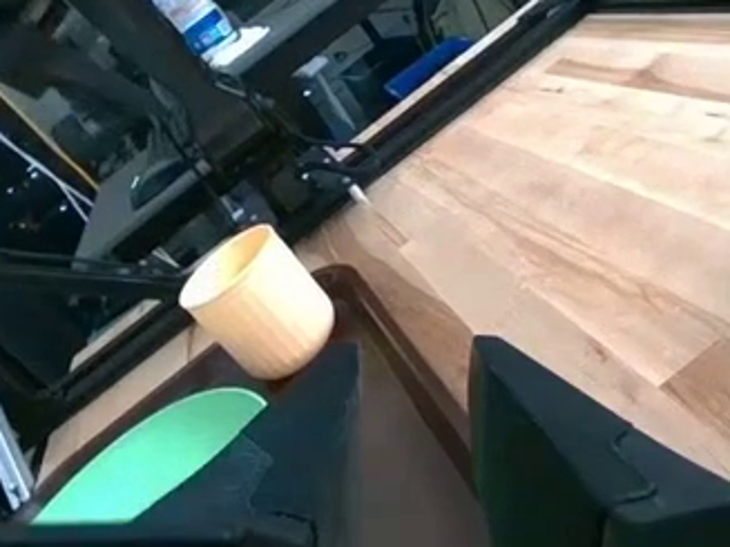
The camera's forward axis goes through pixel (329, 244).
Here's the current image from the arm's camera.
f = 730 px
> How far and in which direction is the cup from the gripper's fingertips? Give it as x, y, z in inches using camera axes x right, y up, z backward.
-2.7, -0.9, -15.5
